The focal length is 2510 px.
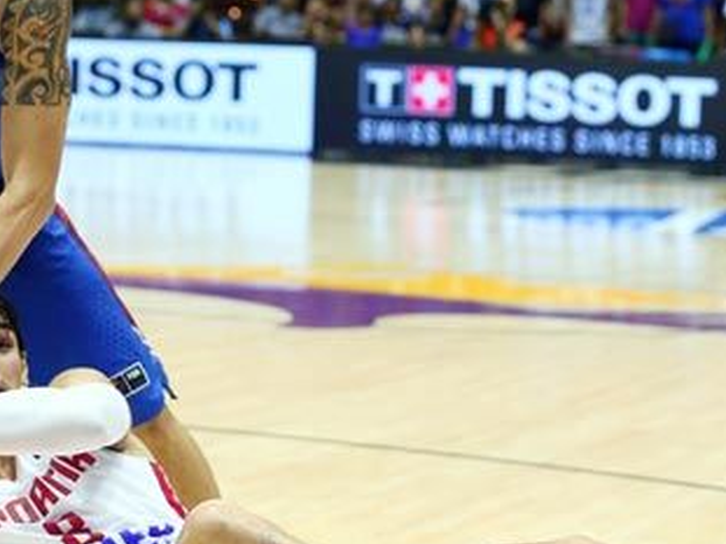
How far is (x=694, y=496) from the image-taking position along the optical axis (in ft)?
25.0

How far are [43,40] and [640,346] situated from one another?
584cm

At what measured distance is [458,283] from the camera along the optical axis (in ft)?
42.5

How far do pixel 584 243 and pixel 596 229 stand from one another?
2.82ft

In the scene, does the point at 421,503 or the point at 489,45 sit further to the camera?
the point at 489,45

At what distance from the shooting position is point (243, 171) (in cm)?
1970

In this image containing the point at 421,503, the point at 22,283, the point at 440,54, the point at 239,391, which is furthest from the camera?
the point at 440,54

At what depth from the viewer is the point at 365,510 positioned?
23.8 feet

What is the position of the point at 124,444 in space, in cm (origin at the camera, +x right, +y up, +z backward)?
(-47, -34, -492)

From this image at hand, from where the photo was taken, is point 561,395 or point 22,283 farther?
point 561,395

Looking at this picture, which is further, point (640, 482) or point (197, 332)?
point (197, 332)

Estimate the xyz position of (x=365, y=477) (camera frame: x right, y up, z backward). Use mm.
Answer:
(7, -636, -7775)

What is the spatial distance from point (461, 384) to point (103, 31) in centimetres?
1384

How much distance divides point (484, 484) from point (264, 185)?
429 inches

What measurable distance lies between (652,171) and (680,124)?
44 cm

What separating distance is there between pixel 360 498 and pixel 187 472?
1602 millimetres

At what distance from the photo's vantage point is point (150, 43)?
2185cm

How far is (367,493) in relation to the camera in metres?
7.50

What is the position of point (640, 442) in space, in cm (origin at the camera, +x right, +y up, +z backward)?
(95, -58, -857)

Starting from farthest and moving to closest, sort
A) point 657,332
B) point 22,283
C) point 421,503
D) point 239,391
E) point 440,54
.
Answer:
point 440,54
point 657,332
point 239,391
point 421,503
point 22,283

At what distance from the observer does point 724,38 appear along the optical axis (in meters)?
21.8

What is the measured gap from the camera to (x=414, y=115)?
2128 centimetres

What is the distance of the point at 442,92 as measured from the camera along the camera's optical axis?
69.6 feet
